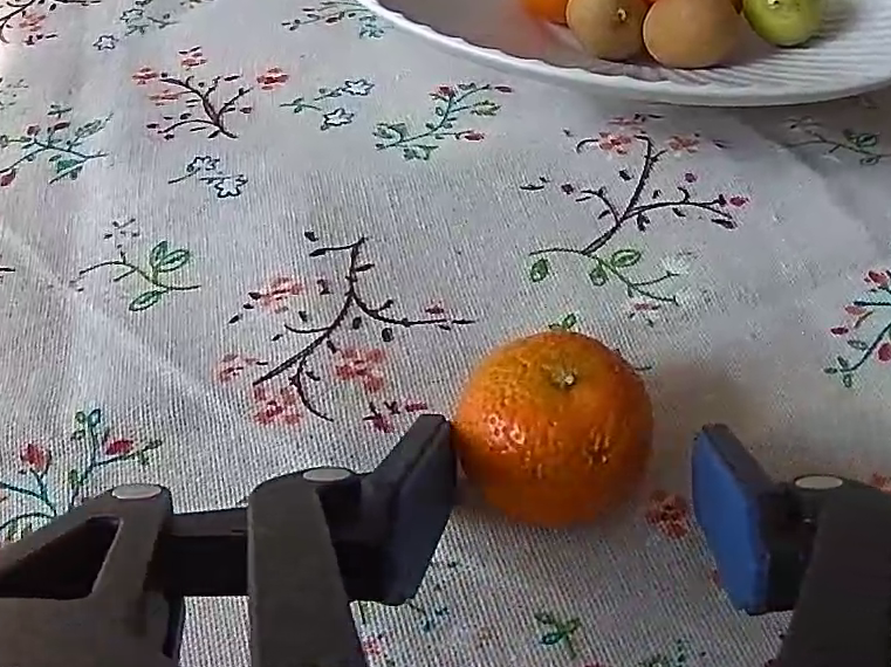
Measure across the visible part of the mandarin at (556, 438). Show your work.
Actual span ≈ 3.4 cm
Opposite edges: (531, 336), (578, 522)
Span in pixels = √((578 - 531)² + (522 - 336)²) = 192 px
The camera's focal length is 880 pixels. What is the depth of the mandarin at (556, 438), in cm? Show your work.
Distance = focal length · actual span / span in pixels = 880 · 3.4 / 192 = 15.6 cm
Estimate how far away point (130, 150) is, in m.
0.222
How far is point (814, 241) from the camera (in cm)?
21.6
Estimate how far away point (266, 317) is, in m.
0.183
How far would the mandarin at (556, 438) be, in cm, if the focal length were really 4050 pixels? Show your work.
Distance = focal length · actual span / span in pixels = 4050 · 3.4 / 192 = 71.7 cm
